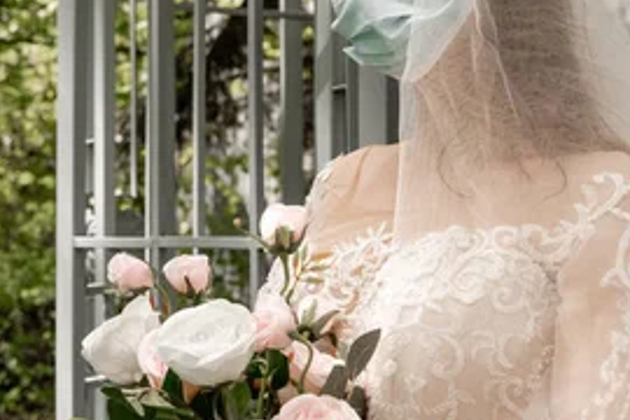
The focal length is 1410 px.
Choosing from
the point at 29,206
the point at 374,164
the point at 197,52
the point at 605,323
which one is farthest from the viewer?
the point at 29,206

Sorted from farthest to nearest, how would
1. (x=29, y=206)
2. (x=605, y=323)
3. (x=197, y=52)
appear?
(x=29, y=206) > (x=197, y=52) > (x=605, y=323)

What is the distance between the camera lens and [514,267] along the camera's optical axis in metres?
1.36

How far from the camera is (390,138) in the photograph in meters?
2.20

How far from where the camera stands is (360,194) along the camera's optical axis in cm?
166

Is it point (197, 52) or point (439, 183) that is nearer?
point (439, 183)

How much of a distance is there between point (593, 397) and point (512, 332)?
0.13m

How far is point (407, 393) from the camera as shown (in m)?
1.39

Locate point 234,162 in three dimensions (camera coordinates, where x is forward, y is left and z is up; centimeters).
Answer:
(673, 38, 23)

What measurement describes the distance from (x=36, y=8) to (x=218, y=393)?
7244mm

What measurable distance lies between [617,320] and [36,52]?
7.15 metres

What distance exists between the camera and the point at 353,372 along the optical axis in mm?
1300

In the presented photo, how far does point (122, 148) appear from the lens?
19.9 ft

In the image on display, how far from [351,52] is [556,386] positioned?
44cm

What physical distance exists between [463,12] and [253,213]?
0.90 m

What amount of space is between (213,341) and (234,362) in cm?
3

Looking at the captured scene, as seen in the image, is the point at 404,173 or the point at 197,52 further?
the point at 197,52

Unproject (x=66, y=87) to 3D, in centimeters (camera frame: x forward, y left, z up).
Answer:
(280, 49, 24)

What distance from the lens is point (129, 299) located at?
1.52m

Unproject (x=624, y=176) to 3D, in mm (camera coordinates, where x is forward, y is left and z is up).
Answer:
(1350, -300, 33)

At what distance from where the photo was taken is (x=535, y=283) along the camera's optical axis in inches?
53.4

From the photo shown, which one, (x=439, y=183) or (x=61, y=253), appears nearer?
(x=439, y=183)

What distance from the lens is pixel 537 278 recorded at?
4.45ft
